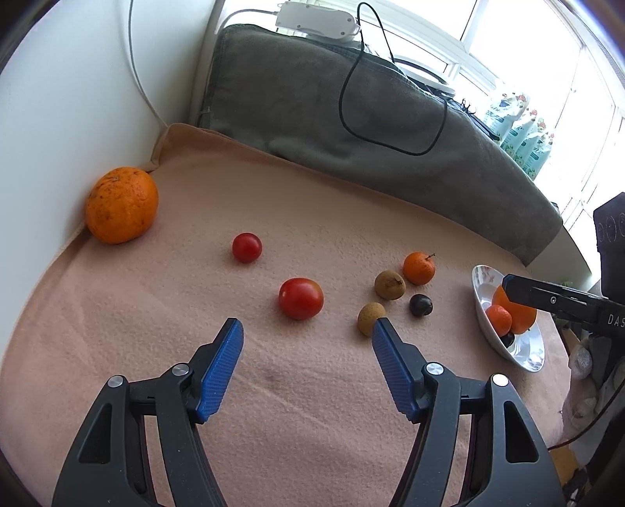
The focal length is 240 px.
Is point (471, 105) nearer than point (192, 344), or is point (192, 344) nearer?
point (192, 344)

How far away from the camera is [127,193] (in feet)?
0.47

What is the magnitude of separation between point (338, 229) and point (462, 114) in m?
0.28

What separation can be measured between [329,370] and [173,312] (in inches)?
4.43

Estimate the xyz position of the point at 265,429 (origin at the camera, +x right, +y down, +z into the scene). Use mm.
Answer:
(-24, 97, 110)

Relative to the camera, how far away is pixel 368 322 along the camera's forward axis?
17.6 cm

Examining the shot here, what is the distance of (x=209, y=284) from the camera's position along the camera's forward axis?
16.8 cm

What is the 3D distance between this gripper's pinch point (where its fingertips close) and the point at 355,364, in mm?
60

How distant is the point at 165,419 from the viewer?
0.158 ft

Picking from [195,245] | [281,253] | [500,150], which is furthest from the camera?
[500,150]

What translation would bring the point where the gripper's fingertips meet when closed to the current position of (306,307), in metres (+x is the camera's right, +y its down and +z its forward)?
(-0.001, -0.002, 0.034)

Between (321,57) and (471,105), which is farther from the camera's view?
(471,105)

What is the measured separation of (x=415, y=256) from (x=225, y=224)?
0.20 m

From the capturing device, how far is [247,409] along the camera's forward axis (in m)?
0.12

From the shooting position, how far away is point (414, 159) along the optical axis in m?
0.30

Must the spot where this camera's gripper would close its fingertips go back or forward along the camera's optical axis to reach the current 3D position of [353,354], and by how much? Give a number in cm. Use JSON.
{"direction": "forward", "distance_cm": 3.5}

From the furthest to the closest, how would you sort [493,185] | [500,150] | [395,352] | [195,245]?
1. [493,185]
2. [500,150]
3. [195,245]
4. [395,352]

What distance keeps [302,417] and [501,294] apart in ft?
0.92

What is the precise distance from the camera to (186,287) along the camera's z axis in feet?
0.52

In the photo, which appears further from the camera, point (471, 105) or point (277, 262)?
point (471, 105)

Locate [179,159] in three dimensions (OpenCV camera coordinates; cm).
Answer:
(-16.6, -13.0, 26.0)

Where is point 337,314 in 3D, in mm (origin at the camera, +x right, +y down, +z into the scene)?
(24, 44, 190)

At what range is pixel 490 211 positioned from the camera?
0.36 meters

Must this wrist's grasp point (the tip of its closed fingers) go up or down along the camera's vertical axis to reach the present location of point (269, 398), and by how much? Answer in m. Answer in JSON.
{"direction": "down", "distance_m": 0.049}

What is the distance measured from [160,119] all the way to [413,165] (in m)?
0.35

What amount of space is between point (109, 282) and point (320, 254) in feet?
0.62

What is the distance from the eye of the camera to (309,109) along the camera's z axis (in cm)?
27.9
